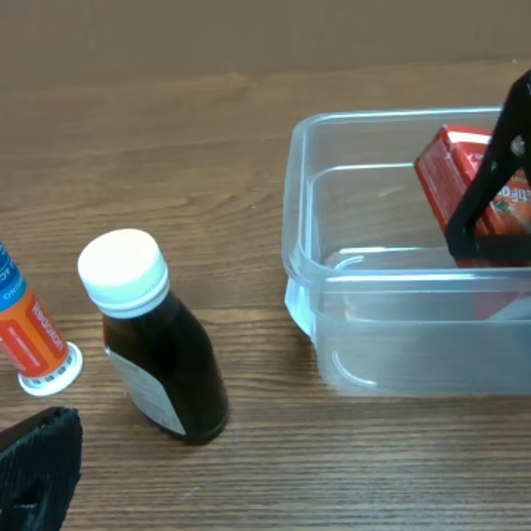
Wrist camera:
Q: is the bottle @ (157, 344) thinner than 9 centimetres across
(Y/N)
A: Y.
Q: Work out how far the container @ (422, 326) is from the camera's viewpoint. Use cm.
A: 20.8 centimetres.
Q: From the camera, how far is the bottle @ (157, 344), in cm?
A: 19.0 centimetres.
